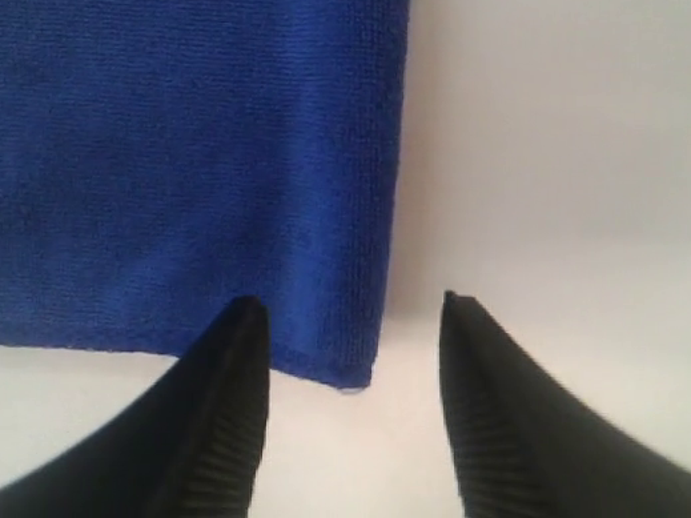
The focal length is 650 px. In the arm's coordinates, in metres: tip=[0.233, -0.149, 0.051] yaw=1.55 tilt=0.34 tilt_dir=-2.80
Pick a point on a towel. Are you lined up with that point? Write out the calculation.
Towel: at (160, 105)
Where the gripper would land: (362, 315)
Offset right in the image ≈ -0.047 m
Offset up in the image ≈ 0.044 m
Image right, in the arm's axes = (cos(yaw), sin(yaw)) = (cos(1.55), sin(1.55)) = (0.021, 1.000)
Image up, in the arm's axes = (-sin(yaw), cos(yaw)) = (-1.000, 0.021)
Move = offset right × image right + offset up × image up = -0.047 × (0.021, 1.000) + 0.044 × (-1.000, 0.021) = (-0.045, -0.046) m
Goal = tip + move = (0.233, -0.149) + (-0.045, -0.046) = (0.188, -0.195) m
Length of the move = √((-0.045)² + (-0.046)²) = 0.064 m
Lined up (within 0.02 m)? 0.064 ≥ 0.02, so no
